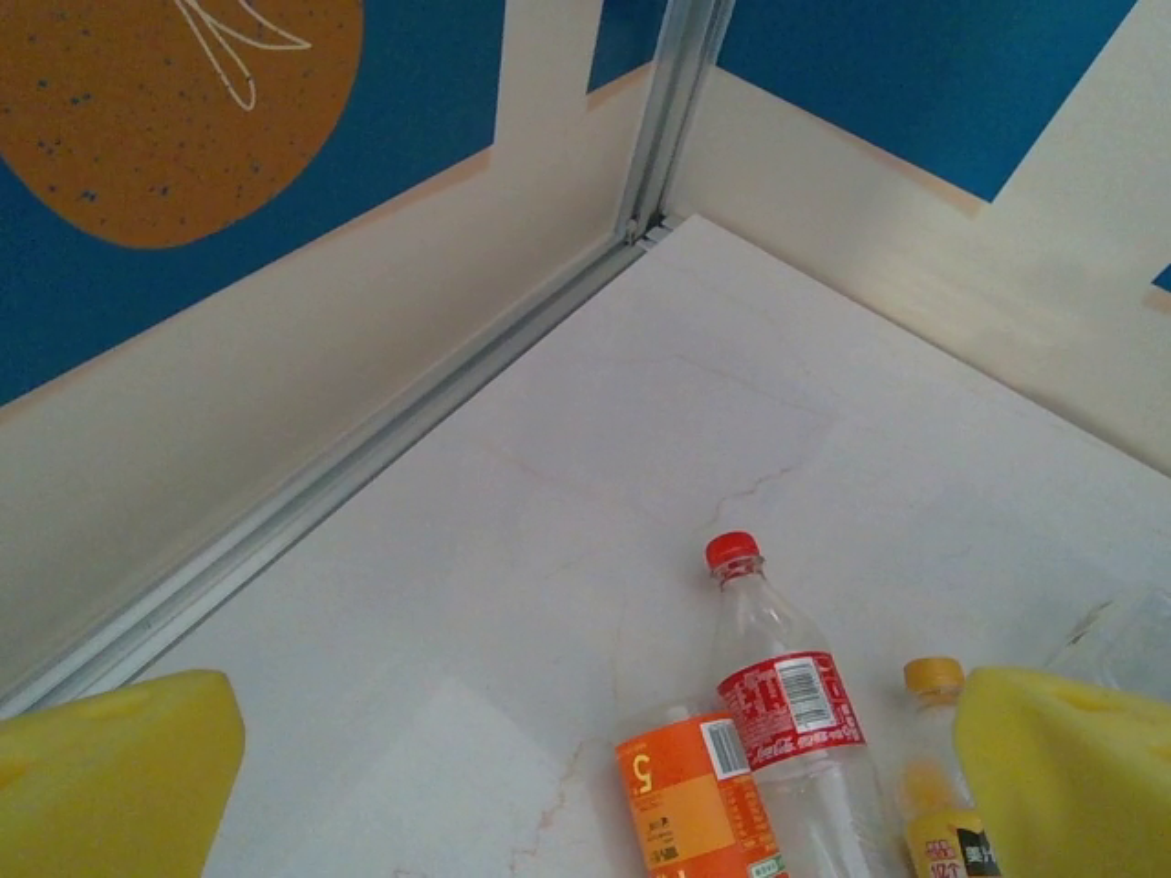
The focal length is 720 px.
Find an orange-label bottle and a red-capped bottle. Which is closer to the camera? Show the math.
Orange-label bottle: pixel (701, 824), depth: about 29.9 cm
Red-capped bottle: pixel (778, 681), depth: about 34.5 cm
Compare the depths: 29.9 < 34.5
Answer: orange-label bottle
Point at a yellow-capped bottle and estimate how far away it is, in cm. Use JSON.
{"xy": [948, 845], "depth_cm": 32.1}
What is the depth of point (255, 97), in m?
0.294
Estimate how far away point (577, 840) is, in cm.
33.9
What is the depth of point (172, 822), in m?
0.081
